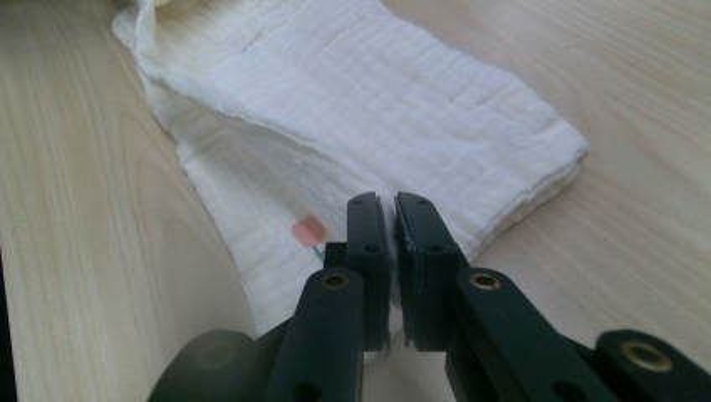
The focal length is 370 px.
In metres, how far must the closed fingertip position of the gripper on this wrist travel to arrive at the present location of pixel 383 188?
0.027

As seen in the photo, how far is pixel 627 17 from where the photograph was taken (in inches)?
7.46

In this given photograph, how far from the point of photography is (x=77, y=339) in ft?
0.453

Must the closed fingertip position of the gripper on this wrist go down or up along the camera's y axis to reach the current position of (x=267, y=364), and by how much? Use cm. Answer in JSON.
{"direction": "down", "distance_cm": 1.8}

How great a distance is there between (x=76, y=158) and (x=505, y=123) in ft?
0.700

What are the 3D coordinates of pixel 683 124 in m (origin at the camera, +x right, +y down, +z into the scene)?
(0.138, -0.032, 0.152)

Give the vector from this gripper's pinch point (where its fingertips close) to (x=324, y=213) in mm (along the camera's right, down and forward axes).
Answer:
(-21, -1, 29)

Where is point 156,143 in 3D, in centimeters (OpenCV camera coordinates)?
(-10.2, -3.0, 18.7)

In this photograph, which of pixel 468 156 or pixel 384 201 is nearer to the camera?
pixel 384 201

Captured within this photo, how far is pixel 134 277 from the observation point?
0.149 m

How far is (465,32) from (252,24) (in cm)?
12.6

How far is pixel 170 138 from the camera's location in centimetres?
18.7

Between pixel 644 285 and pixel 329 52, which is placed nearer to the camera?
pixel 644 285

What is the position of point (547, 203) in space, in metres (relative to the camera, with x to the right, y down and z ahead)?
(0.071, 0.001, 0.133)

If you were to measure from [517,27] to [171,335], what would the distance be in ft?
0.725

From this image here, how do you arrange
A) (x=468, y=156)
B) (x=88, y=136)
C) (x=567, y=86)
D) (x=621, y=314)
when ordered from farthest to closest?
(x=88, y=136)
(x=567, y=86)
(x=468, y=156)
(x=621, y=314)

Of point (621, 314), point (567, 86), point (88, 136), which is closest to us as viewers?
point (621, 314)

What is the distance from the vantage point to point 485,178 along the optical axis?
0.135 meters

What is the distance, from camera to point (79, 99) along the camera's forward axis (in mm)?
214

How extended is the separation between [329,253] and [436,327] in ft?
0.094

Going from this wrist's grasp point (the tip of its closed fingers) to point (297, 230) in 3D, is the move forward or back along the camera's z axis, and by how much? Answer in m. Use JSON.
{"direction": "forward", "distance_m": 0.026}

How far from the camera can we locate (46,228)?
0.168 meters

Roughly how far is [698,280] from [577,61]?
0.112 m

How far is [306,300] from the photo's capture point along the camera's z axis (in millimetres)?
64

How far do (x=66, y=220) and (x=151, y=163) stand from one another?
4.5 centimetres

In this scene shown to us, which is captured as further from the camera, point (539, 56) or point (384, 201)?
point (539, 56)

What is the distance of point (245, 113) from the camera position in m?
0.172
